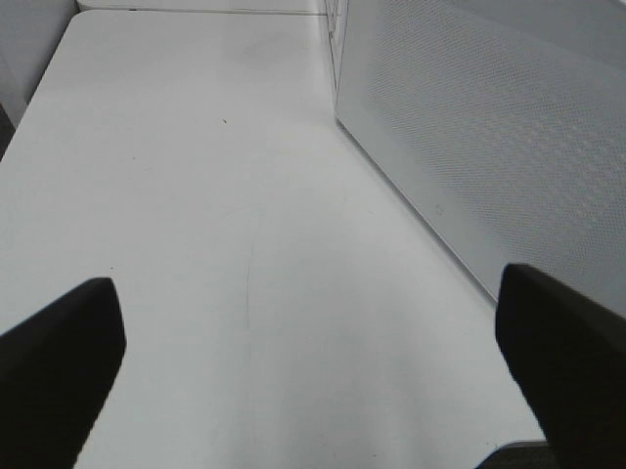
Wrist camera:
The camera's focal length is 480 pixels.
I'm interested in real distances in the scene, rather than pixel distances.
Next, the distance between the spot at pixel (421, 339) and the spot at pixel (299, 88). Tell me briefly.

It's about 0.340 meters.

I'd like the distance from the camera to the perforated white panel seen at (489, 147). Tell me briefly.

Its depth is about 0.346 meters.

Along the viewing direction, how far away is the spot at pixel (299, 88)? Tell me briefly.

It's roughly 0.589 meters from the lens.

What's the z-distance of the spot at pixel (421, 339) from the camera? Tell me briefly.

The spot at pixel (421, 339) sits about 0.386 meters away.

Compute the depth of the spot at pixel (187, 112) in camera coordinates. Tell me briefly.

That's 0.551 meters.

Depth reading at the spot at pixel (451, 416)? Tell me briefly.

It's 0.349 meters away.

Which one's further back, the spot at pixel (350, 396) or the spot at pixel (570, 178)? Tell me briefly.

I'd go with the spot at pixel (350, 396).

